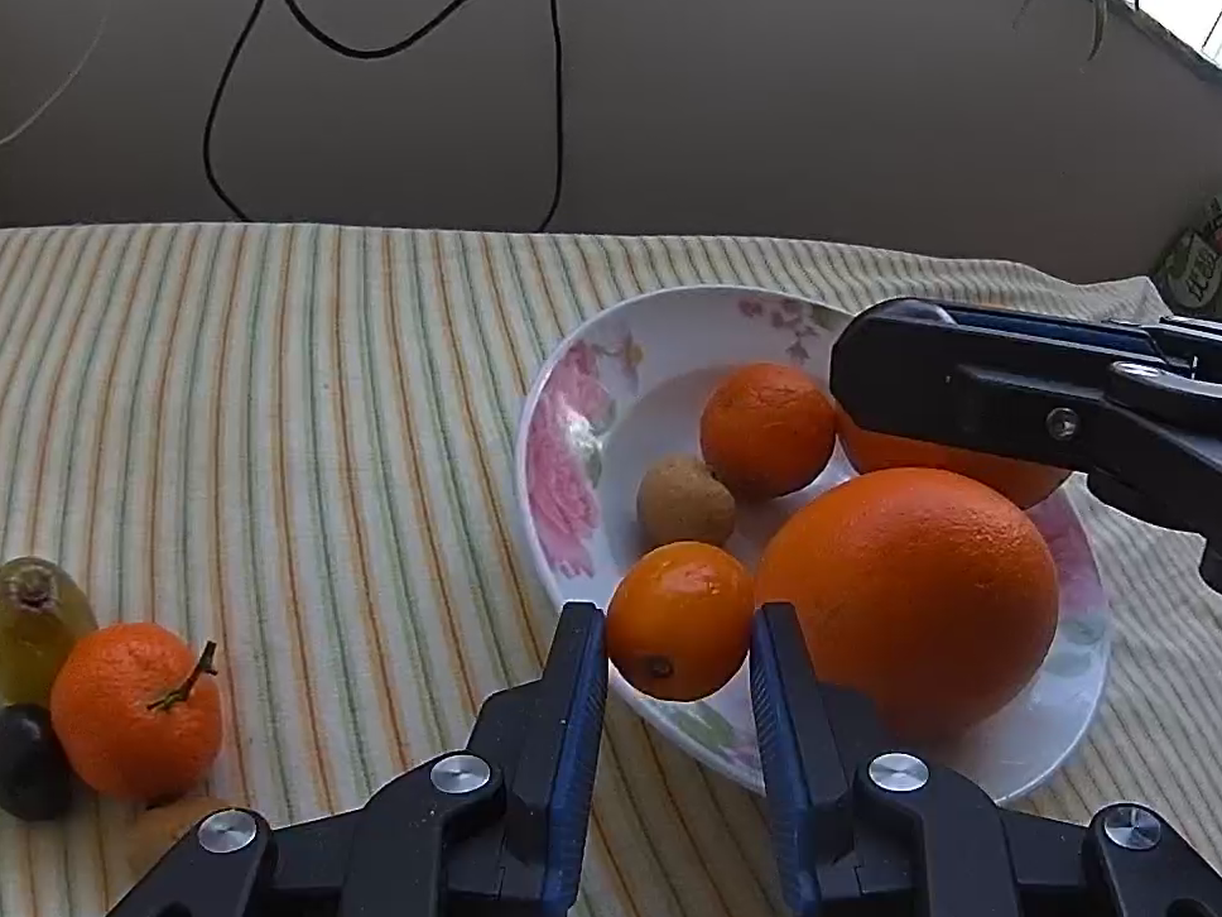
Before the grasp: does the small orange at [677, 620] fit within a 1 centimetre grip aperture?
no
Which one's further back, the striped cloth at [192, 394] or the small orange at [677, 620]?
the striped cloth
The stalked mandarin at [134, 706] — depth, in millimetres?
111 millimetres
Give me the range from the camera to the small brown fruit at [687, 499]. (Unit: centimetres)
19.4 centimetres
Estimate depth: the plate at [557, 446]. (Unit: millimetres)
192 millimetres
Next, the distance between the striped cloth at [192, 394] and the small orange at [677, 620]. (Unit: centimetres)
16.8 centimetres
